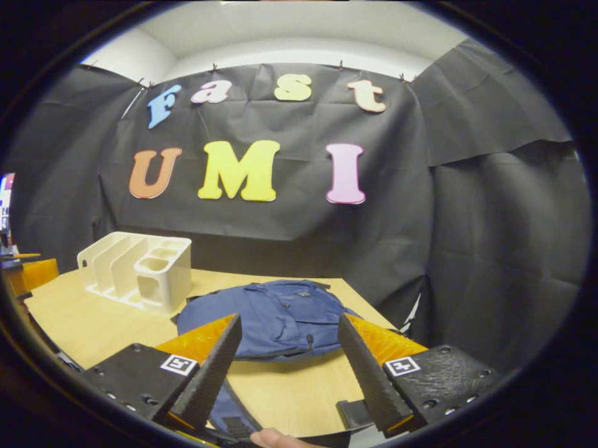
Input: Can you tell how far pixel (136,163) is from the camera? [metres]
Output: Around 0.783 m
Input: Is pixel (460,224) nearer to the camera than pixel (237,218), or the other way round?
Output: Pixel (460,224)
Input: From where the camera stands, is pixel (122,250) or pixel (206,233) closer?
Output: Pixel (122,250)
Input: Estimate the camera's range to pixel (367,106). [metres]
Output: Around 0.784 m
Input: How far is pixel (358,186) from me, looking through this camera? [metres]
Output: Around 0.802 m
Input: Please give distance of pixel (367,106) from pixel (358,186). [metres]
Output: Around 0.476 m
